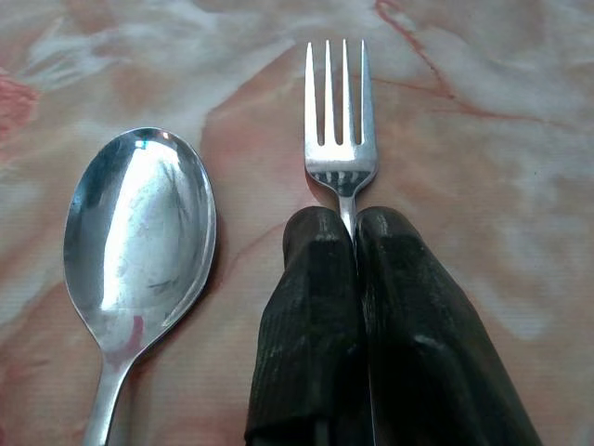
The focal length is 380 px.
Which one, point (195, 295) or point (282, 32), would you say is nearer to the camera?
point (195, 295)

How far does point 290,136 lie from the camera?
130 mm

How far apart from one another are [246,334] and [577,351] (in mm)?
84

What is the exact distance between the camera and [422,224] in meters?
0.112

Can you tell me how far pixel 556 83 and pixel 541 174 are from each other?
49mm

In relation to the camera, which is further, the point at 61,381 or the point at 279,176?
the point at 279,176

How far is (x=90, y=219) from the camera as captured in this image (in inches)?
4.15

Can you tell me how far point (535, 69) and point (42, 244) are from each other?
0.189 m

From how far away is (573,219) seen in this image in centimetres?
11.3

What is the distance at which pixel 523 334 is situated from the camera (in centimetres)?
9.6

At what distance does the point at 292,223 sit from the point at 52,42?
144 mm

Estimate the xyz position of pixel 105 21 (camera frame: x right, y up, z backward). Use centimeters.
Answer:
(-8.7, 8.8, -17.0)

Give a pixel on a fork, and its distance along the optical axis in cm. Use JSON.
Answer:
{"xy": [342, 159], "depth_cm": 12.6}

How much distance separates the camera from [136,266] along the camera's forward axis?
0.098 m

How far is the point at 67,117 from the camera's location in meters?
0.139

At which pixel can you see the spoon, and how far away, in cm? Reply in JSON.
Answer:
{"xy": [140, 242], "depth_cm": 10.1}

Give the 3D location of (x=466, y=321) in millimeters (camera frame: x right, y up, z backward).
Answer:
(29, -18, -62)

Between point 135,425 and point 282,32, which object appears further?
point 282,32

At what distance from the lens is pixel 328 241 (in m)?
0.087
